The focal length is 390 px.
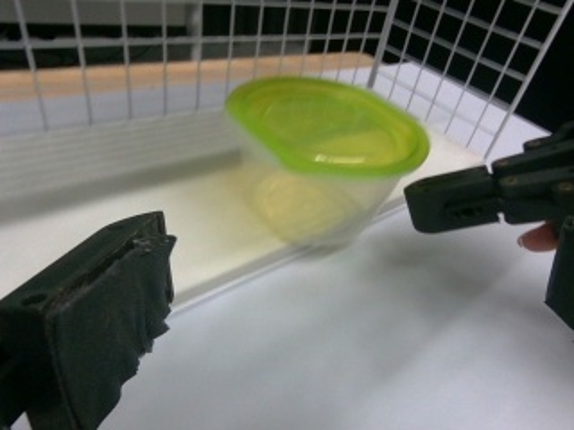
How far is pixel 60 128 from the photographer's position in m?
0.261

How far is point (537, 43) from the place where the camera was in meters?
0.291

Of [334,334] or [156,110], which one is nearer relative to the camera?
[334,334]

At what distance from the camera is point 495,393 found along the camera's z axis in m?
0.180

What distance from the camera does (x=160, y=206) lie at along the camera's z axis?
221 mm

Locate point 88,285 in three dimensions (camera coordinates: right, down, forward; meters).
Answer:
(-0.032, 0.011, 0.065)

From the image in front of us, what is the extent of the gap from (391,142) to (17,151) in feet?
0.703

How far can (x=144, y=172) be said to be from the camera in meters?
0.241

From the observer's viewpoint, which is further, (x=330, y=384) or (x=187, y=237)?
(x=187, y=237)

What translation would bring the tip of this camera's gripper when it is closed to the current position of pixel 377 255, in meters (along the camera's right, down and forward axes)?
(0.037, 0.019, 0.131)

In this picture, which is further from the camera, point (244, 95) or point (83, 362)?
point (244, 95)

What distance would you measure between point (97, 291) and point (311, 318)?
5.69 inches

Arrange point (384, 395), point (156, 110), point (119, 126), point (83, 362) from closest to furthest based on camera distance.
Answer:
point (83, 362)
point (384, 395)
point (119, 126)
point (156, 110)

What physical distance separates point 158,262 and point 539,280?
0.853ft

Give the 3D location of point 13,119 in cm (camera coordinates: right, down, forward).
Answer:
(-17.4, -6.1, 26.3)

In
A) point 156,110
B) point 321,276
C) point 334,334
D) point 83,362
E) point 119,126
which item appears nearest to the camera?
point 83,362

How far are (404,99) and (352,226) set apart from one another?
26.1 centimetres

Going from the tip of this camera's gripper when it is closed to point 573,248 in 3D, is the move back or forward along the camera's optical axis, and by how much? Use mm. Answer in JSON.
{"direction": "back", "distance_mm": 33}

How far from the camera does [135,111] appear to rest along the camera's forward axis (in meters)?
0.292

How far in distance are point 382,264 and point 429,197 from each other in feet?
0.243

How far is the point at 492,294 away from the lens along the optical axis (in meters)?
0.231

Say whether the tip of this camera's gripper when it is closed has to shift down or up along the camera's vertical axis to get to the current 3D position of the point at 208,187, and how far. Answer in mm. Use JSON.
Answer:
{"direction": "up", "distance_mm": 23}

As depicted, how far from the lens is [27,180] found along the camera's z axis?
220 millimetres

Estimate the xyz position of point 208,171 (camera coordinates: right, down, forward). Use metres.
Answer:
(-0.049, -0.028, 0.253)

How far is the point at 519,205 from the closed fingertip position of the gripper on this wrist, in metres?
0.090

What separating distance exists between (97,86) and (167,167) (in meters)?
0.165

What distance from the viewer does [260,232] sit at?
219 mm
